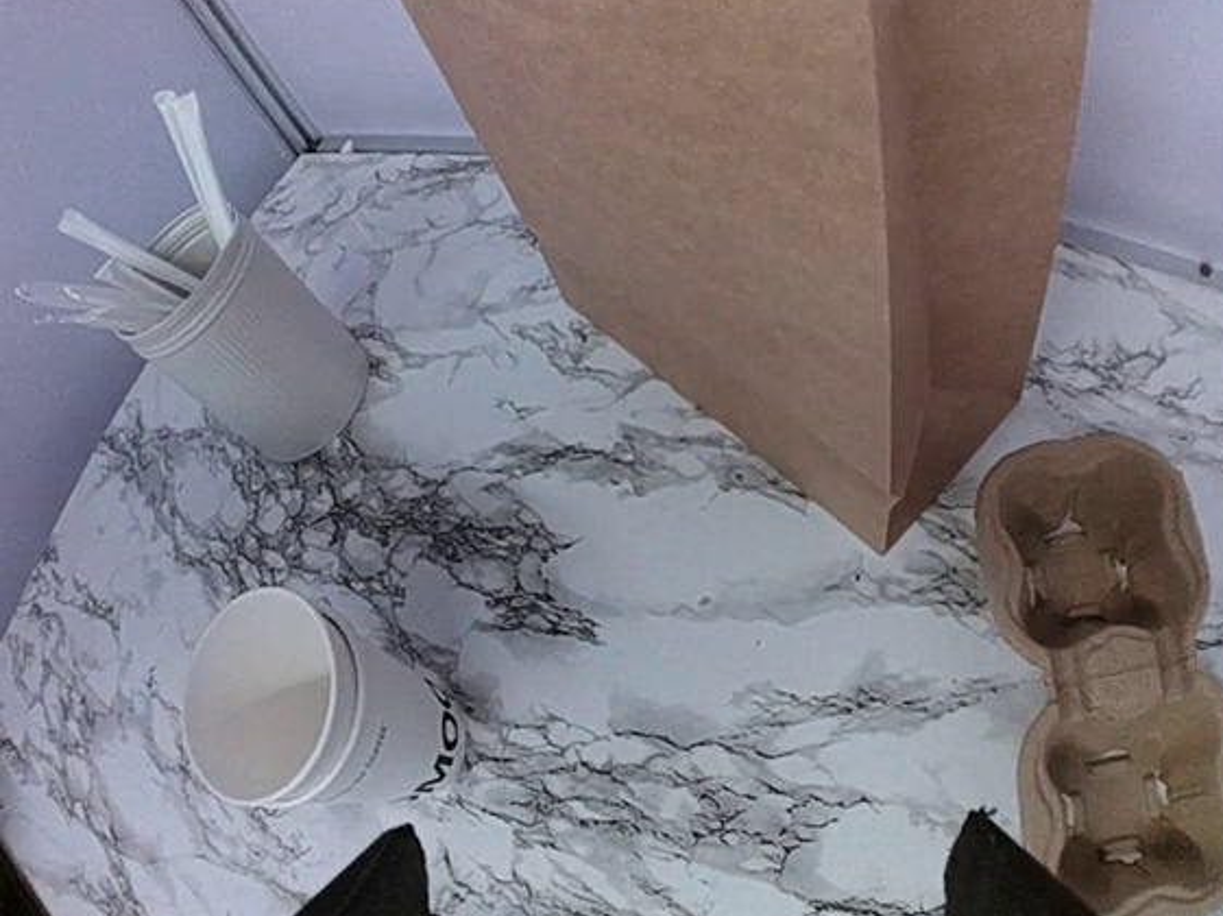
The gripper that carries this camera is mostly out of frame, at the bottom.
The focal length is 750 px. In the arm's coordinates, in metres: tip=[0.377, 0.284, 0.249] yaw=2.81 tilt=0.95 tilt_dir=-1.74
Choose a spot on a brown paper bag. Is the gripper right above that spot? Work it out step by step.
Brown paper bag: pixel (792, 182)
Going straight down, the gripper lands at: (807, 855)
Error right in the picture ≈ 0.024 m
Error up in the picture ≈ 0.149 m
Picture right, in the arm's axes = (cos(yaw), sin(yaw)) = (cos(2.81), sin(2.81)) = (-0.946, 0.326)
Picture up, in the arm's axes = (-sin(yaw), cos(yaw)) = (-0.326, -0.946)
Move = error right × picture right + error up × picture up = 0.024 × (-0.946, 0.326) + 0.149 × (-0.326, -0.946) = (-0.071, -0.133) m
Goal = tip + move = (0.377, 0.284) + (-0.071, -0.133) = (0.306, 0.151) m
Length of the move = √((-0.071)² + (-0.133)²) = 0.151 m
Lined up (within 0.02 m)? 0.151 ≥ 0.02, so no
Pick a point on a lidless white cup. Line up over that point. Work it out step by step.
Lidless white cup: pixel (301, 716)
Going straight down, the gripper lands at: (807, 855)
Error right in the picture ≈ -0.221 m
Error up in the picture ≈ 0.054 m
Picture right, in the arm's axes = (cos(yaw), sin(yaw)) = (cos(2.81), sin(2.81)) = (-0.946, 0.326)
Picture up, in the arm's axes = (-sin(yaw), cos(yaw)) = (-0.326, -0.946)
Move = error right × picture right + error up × picture up = -0.221 × (-0.946, 0.326) + 0.054 × (-0.326, -0.946) = (0.191, -0.123) m
Goal = tip + move = (0.377, 0.284) + (0.191, -0.123) = (0.568, 0.161) m
Length of the move = √(0.191² + (-0.123)²) = 0.227 m
Lined up before moving (within 0.02 m)? 0.227 ≥ 0.02, so no
